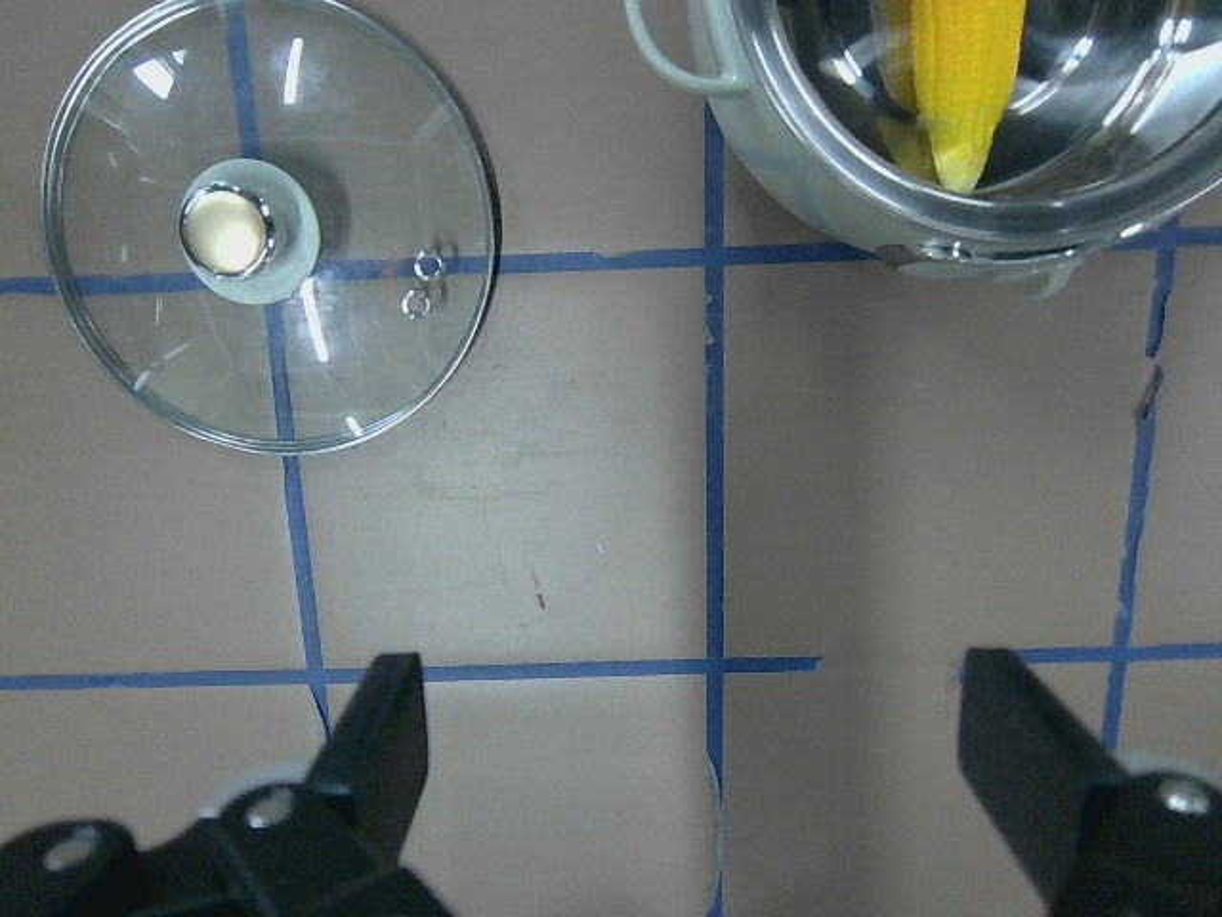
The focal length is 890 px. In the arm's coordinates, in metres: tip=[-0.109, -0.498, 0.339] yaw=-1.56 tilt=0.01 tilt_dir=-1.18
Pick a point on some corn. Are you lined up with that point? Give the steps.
Corn: pixel (965, 39)
Where the gripper would land: (656, 402)
Gap right in the picture ≈ 0.125 m
Gap up in the picture ≈ 0.161 m
Picture right, in the arm's axes = (cos(yaw), sin(yaw)) = (cos(-1.56), sin(-1.56)) = (0.011, -1.000)
Picture up, in the arm's axes = (-sin(yaw), cos(yaw)) = (1.000, 0.011)
Move = gap right * picture right + gap up * picture up = 0.125 * (0.011, -1.000) + 0.161 * (1.000, 0.011) = (0.162, -0.123) m
Target = tip + move = (-0.109, -0.498) + (0.162, -0.123) = (0.053, -0.621) m
Length of the move = sqrt(0.162^2 + (-0.123)^2) = 0.203 m
Lined up (within 0.02 m)? 0.203 >= 0.02, so no
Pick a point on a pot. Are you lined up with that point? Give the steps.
Pot: pixel (1110, 132)
Where the gripper would land: (656, 402)
Gap right in the picture ≈ 0.195 m
Gap up in the picture ≈ 0.126 m
Picture right, in the arm's axes = (cos(yaw), sin(yaw)) = (cos(-1.56), sin(-1.56)) = (0.011, -1.000)
Picture up, in the arm's axes = (-sin(yaw), cos(yaw)) = (1.000, 0.011)
Move = gap right * picture right + gap up * picture up = 0.195 * (0.011, -1.000) + 0.126 * (1.000, 0.011) = (0.128, -0.194) m
Target = tip + move = (-0.109, -0.498) + (0.128, -0.194) = (0.019, -0.692) m
Length of the move = sqrt(0.128^2 + (-0.194)^2) = 0.232 m
Lined up (within 0.02 m)? 0.232 >= 0.02, so no
